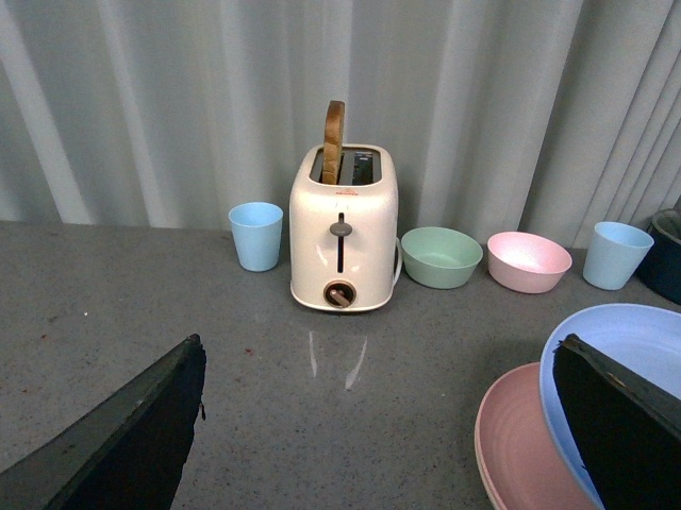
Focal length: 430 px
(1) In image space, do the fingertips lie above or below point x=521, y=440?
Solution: Above.
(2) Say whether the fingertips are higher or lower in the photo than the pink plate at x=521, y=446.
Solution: Higher.
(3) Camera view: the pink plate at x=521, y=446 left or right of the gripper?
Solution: Right.
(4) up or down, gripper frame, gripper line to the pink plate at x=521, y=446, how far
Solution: Down: 28 cm.
